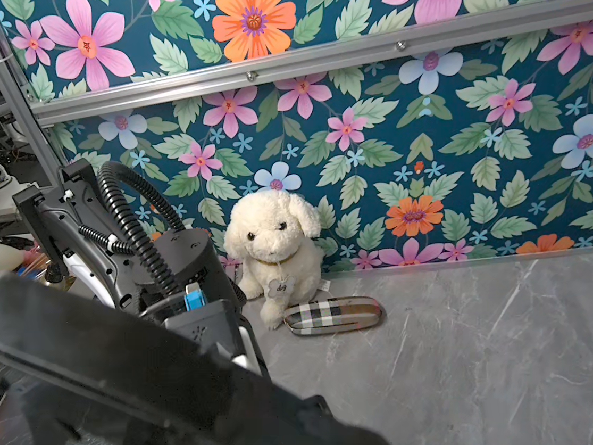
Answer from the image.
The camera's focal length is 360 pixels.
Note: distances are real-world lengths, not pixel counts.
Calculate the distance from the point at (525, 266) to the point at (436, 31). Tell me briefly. It's about 0.431 m.
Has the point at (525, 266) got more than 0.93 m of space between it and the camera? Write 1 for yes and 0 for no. 0
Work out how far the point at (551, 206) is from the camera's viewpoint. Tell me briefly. Its depth is about 0.743 m.
